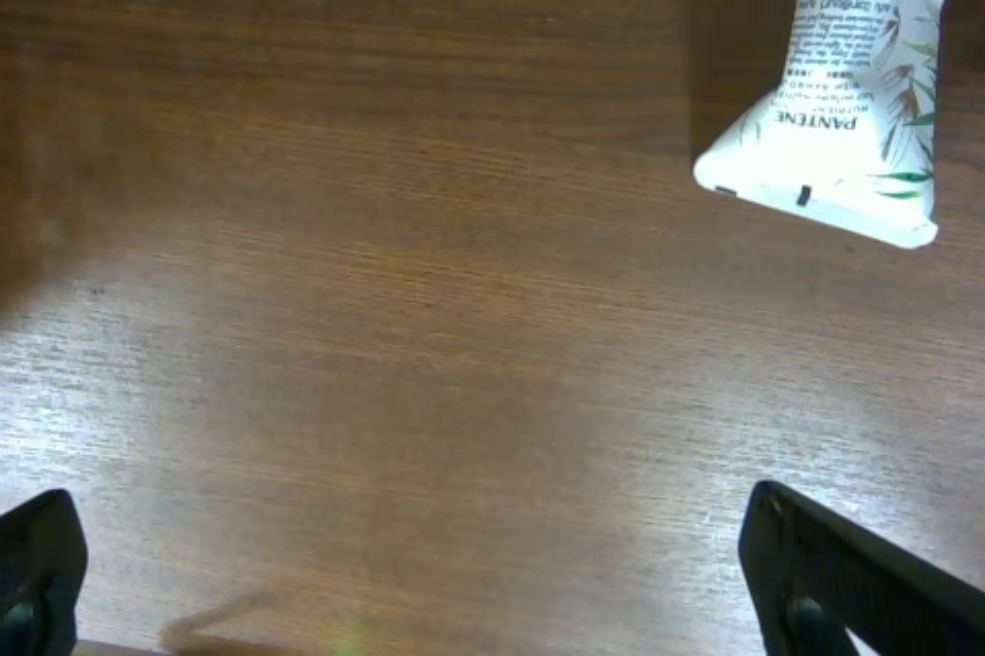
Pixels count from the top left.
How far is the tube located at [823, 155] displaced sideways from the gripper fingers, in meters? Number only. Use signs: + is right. +0.127
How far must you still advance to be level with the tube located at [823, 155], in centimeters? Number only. 13.2
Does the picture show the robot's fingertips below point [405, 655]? no
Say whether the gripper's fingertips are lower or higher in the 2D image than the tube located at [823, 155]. lower
